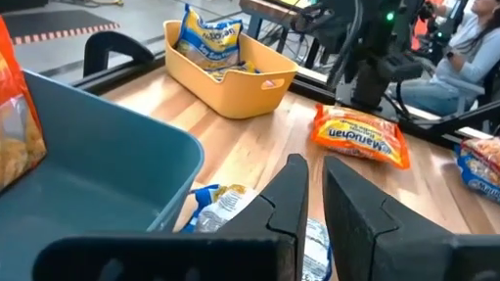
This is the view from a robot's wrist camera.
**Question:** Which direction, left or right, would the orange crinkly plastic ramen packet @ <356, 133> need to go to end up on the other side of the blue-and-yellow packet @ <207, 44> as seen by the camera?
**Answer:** left

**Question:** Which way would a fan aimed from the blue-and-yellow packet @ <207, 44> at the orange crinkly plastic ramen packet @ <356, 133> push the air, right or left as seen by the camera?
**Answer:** right

